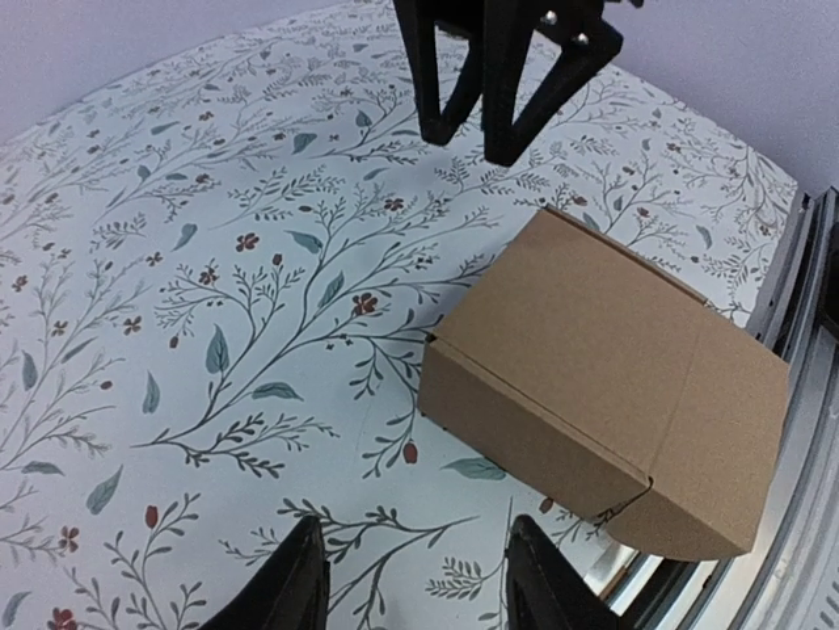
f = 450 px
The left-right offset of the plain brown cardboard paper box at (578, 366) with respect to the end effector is 6.4 cm to the right.
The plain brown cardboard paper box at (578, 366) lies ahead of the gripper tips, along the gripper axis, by 8.1 cm.
